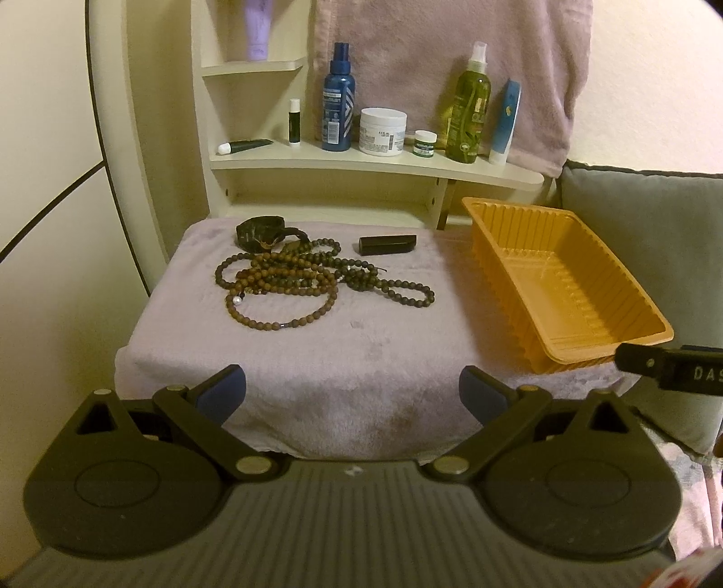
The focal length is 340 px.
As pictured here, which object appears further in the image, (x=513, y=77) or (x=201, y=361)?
(x=513, y=77)

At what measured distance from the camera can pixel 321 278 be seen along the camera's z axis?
359mm

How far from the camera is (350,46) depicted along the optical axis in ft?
1.212

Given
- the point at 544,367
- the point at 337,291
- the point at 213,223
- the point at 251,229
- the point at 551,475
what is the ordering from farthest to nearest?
the point at 213,223, the point at 251,229, the point at 337,291, the point at 544,367, the point at 551,475

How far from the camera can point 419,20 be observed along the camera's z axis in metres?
0.340

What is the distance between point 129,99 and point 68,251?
0.247 meters

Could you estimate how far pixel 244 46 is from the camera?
1.174 feet

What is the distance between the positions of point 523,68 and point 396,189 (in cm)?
29.0

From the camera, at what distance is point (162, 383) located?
283mm

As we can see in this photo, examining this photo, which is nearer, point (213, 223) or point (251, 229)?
point (251, 229)

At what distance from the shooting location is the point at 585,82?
0.366 meters

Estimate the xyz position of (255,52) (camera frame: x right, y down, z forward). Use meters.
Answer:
(-0.122, -0.292, 0.332)

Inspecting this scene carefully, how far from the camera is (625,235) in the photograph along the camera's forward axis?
35.2 cm

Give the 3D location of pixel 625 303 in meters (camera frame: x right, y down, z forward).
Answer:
(0.342, 0.021, 0.321)

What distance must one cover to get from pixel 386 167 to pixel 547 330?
0.283 meters

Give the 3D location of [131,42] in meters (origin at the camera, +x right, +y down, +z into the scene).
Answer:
(-0.342, -0.374, 0.324)

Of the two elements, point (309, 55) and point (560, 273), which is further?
point (560, 273)

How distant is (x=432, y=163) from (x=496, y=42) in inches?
8.52

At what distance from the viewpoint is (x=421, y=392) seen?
0.948 ft

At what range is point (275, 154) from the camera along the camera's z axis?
418 mm

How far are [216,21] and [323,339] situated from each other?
42.1cm

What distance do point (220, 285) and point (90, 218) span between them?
0.961 feet

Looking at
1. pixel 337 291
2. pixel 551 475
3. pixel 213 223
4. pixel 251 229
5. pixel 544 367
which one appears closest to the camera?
pixel 551 475
